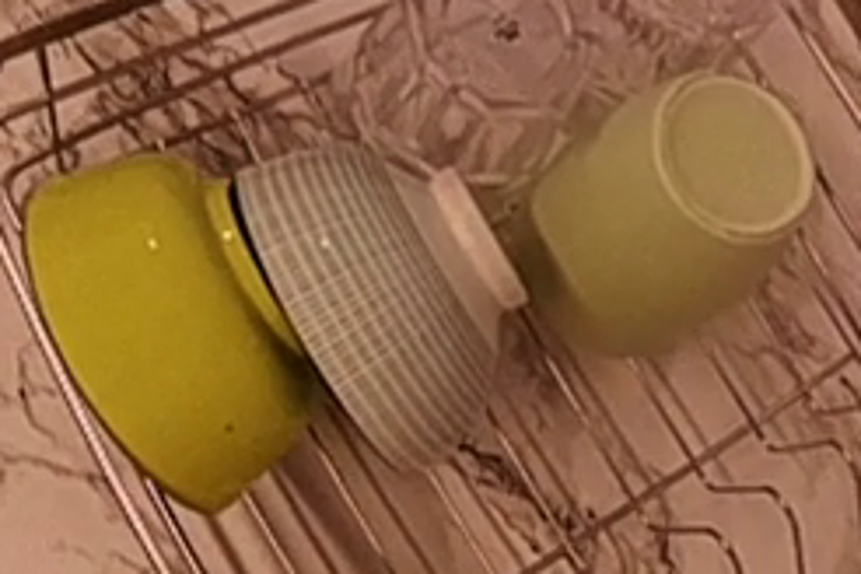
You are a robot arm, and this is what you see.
To put the small white bowl at x=393, y=285 where the lime green bowl at x=176, y=341 is, should it go right or left in the photo?
Options: left | right
-> left
Which way, left or right, should the pale green mug be dragged across the image to reach the lime green bowl at x=176, y=341?
Options: left | right
-> left
Is the pale green mug narrow enough to fit between the fingers when they open to 100 mm?
Options: Yes | No
-> Yes
In this photo, which way must the pale green mug travel vertically to reach the lime green bowl at x=176, y=341: up or down?
Options: down | up
-> down
